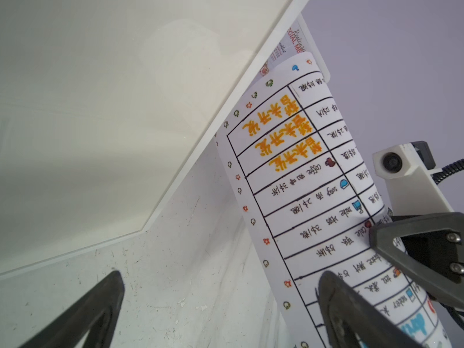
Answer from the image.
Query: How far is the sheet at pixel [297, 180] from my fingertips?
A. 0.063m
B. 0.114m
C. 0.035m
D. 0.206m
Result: B. 0.114m
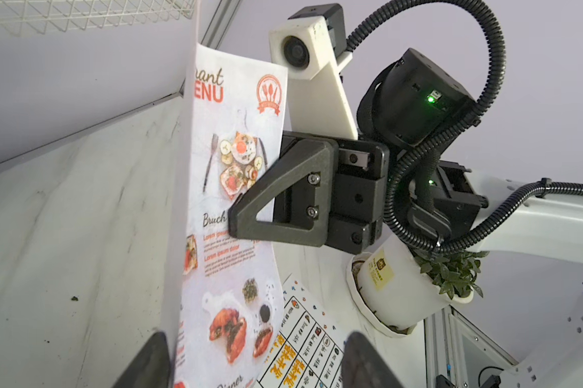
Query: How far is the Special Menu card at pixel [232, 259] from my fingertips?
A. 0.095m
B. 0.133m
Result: A. 0.095m
